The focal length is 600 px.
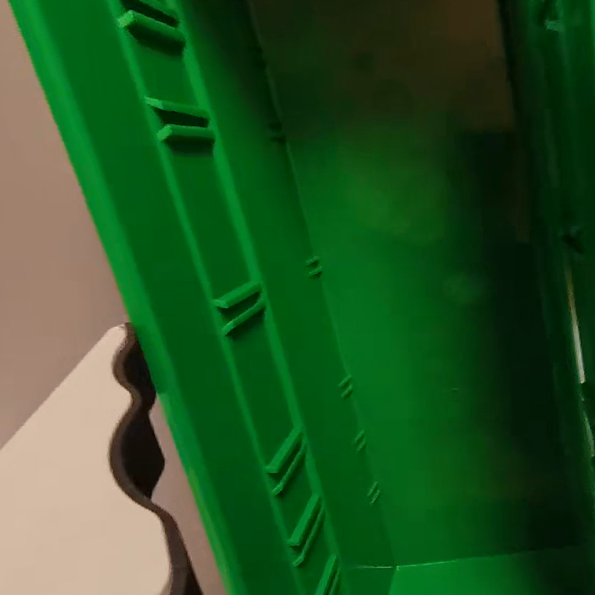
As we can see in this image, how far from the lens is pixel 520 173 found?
17.5 cm

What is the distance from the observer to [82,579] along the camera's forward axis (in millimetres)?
73

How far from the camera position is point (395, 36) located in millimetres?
179

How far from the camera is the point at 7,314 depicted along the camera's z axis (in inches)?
10.54

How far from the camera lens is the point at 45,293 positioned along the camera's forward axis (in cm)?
26.0

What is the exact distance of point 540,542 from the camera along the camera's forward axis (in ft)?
0.642

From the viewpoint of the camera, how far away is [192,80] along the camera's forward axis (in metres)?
0.162

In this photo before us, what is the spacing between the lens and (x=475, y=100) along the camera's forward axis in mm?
175
